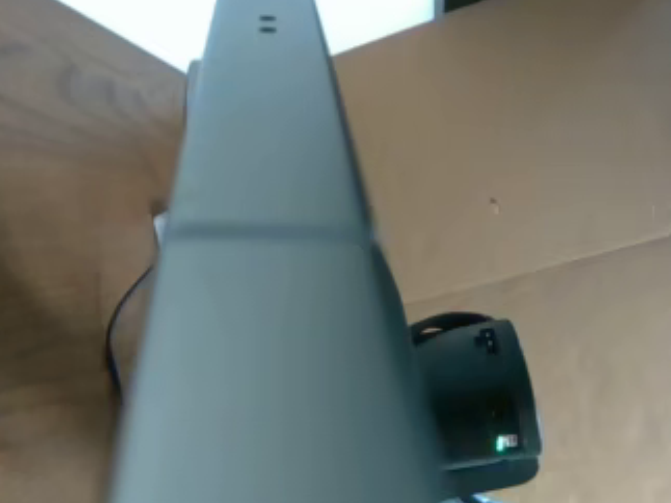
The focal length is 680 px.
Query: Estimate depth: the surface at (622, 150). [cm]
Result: It's 101.8 centimeters away.
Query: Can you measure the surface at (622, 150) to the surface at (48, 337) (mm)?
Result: About 859 millimeters apart.
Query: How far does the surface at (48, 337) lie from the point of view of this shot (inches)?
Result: It's about 17.8 inches away.
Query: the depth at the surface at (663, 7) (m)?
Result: It's about 0.991 meters away.
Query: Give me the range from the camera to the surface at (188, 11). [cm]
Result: Roughly 74.8 centimeters from the viewpoint.
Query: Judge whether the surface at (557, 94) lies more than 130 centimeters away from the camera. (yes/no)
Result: no
